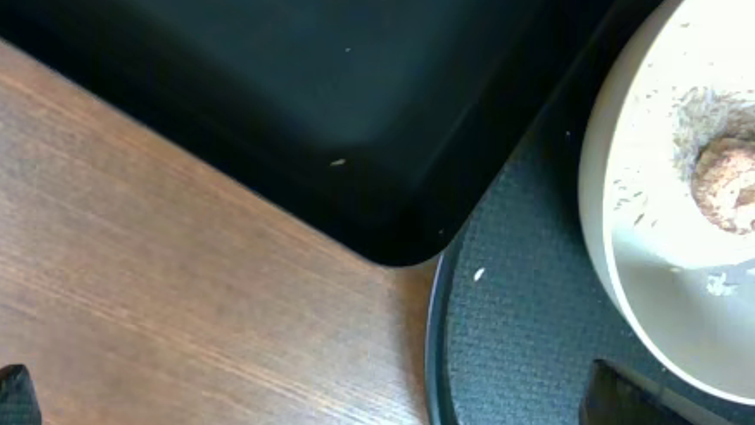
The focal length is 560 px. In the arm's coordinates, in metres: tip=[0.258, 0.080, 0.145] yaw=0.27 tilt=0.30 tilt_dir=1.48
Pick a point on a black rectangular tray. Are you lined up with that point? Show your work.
Black rectangular tray: pixel (334, 28)
Going straight down, the gripper lands at: (274, 209)
Gap right in the image ≈ 0.024 m
Gap up in the image ≈ 0.077 m
Image right, in the arm's axes = (cos(yaw), sin(yaw)) = (cos(0.27), sin(0.27)) = (0.964, 0.267)
Image up, in the arm's axes = (-sin(yaw), cos(yaw)) = (-0.267, 0.964)
Move = gap right * image right + gap up * image up = 0.024 * (0.964, 0.267) + 0.077 * (-0.267, 0.964) = (0.003, 0.081) m
Goal = tip + move = (0.258, 0.080) + (0.003, 0.081) = (0.261, 0.161) m
Distance to move = sqrt(0.003^2 + 0.081^2) = 0.081 m
Lined up (within 0.02 m)? 0.081 >= 0.02, so no
